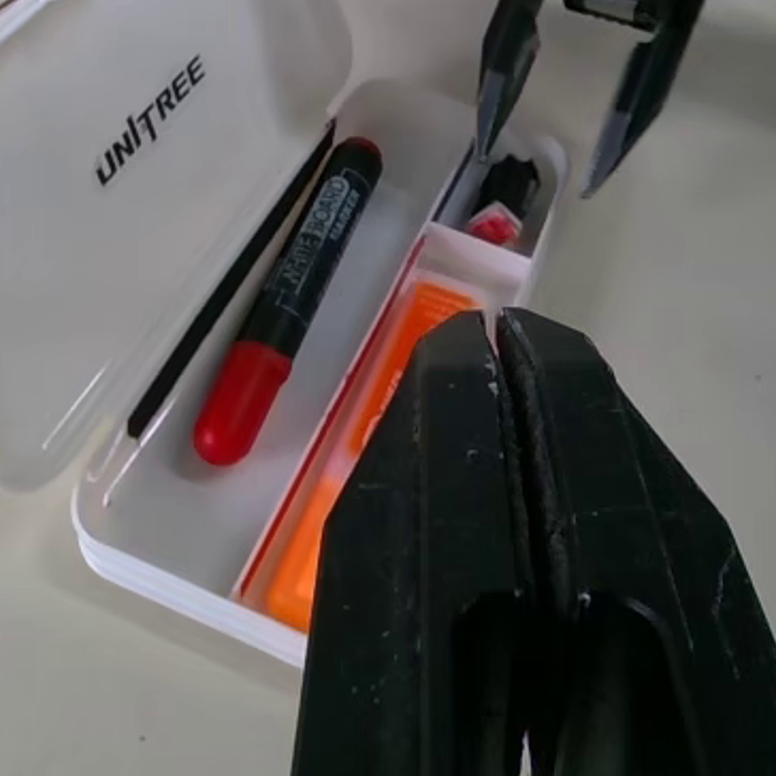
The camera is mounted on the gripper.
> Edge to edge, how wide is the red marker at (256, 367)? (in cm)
roughly 1.7 cm
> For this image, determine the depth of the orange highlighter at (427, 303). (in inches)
10.2 in from the camera.
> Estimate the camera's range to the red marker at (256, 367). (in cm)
It's about 23.4 cm away.
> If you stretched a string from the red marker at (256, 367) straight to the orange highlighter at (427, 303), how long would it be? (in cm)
It's about 5.6 cm.
